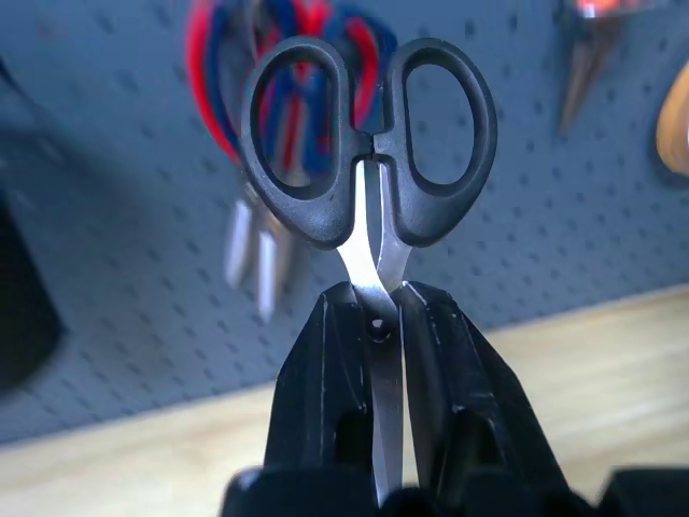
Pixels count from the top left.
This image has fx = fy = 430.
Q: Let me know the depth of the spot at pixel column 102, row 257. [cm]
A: Approx. 25.6 centimeters.
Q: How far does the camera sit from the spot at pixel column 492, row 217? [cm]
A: Approx. 29.2 centimeters.
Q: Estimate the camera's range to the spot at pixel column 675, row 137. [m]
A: Approx. 0.263 meters.
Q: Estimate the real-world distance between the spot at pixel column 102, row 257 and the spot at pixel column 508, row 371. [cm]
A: Approx. 25.5 centimeters.
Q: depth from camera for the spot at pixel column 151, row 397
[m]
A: Approx. 0.354 meters.
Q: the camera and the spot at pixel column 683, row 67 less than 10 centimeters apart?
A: No.
